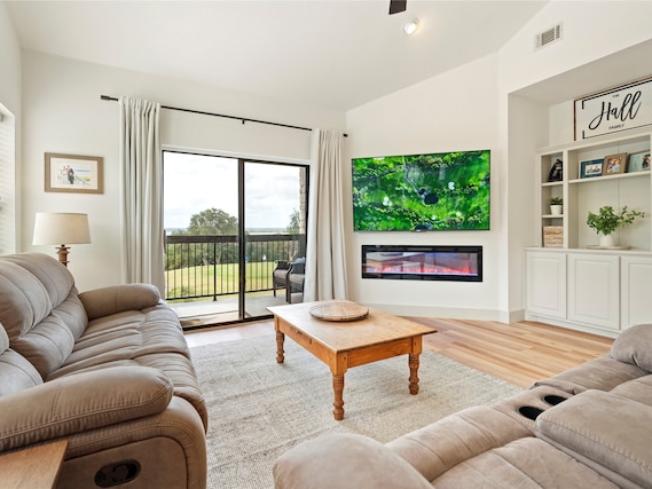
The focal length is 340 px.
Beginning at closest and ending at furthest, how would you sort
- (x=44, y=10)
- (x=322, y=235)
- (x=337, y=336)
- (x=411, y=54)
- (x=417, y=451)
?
(x=417, y=451) < (x=337, y=336) < (x=44, y=10) < (x=411, y=54) < (x=322, y=235)

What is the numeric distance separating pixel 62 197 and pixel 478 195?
4.33 meters

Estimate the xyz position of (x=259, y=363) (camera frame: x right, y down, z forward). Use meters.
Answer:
(-0.55, 0.99, 2.84)

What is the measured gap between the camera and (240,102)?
13.3 feet

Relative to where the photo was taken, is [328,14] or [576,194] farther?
[576,194]

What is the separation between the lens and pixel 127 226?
11.1 ft

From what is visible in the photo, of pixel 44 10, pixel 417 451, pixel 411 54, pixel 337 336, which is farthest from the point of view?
pixel 411 54

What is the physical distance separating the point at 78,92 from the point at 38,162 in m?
0.75

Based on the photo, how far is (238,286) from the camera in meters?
4.21

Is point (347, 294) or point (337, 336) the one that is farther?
point (347, 294)

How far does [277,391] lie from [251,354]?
2.59 ft

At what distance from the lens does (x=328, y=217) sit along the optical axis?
4.43 metres

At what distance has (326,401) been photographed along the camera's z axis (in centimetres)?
219

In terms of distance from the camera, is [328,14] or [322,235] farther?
[322,235]

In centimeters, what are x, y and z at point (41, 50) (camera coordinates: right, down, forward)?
(-255, -174, 314)

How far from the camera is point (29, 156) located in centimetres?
311

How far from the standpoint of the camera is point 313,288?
4354 millimetres

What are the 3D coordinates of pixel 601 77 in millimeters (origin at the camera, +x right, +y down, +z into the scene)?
(2767, -1681, 3353)

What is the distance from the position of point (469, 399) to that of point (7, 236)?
12.5 feet

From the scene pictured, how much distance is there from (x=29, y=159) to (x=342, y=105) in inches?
134

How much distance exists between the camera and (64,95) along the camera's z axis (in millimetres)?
3231

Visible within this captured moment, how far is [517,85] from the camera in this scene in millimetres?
3702

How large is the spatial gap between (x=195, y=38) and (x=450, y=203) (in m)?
3.20
